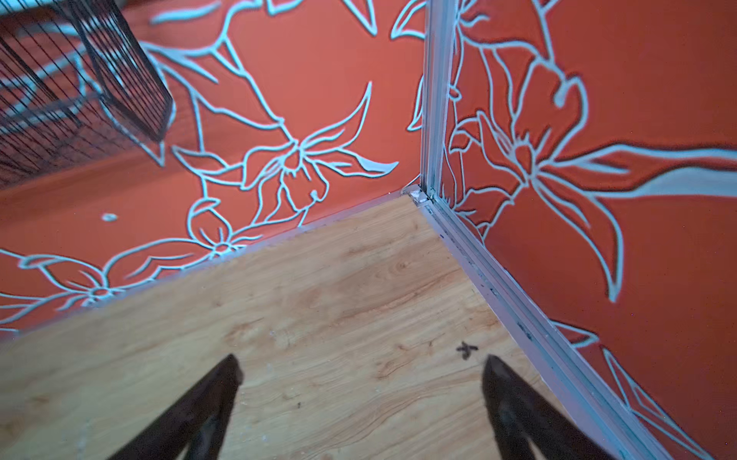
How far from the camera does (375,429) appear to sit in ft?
0.97

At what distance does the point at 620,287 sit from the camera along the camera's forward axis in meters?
0.28

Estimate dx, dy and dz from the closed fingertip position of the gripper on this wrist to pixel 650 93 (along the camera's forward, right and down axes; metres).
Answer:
(0.111, 0.233, -0.147)

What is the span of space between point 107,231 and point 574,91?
0.68m

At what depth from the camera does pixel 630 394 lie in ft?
0.99

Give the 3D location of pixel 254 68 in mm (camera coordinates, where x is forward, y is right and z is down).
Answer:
(362, -148, -202)

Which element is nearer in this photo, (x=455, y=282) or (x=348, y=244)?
(x=455, y=282)

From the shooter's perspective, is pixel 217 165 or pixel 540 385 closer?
pixel 540 385

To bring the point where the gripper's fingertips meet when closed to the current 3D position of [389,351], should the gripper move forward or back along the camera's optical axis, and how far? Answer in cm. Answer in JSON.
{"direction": "forward", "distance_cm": 25.5}

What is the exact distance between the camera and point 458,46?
39.2cm

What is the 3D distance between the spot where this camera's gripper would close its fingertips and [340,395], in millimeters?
276

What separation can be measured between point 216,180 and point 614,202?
53.6 centimetres

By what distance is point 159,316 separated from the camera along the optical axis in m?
0.44

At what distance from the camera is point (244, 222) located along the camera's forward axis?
0.51 metres

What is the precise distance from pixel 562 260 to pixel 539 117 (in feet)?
0.57

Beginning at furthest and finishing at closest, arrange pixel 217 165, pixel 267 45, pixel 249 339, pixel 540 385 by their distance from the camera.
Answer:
pixel 217 165 > pixel 249 339 > pixel 267 45 > pixel 540 385

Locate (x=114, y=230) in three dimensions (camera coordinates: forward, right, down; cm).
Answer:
(43.6, -41.6, 1.3)

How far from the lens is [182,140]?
388 millimetres

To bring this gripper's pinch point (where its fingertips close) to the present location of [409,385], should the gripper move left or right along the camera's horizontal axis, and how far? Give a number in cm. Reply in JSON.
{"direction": "right", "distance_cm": 6.3}

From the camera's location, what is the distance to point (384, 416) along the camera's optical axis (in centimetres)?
30.2

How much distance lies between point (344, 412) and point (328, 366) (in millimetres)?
55

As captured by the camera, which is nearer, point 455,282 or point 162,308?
point 455,282

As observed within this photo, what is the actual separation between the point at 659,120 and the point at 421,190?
15.40 inches

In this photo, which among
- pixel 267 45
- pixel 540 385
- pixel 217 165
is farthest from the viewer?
pixel 217 165

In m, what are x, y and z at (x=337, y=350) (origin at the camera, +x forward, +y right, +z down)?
(0.360, -0.031, 0.168)

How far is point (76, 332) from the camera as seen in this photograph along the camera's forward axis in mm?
441

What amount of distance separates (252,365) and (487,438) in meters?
0.30
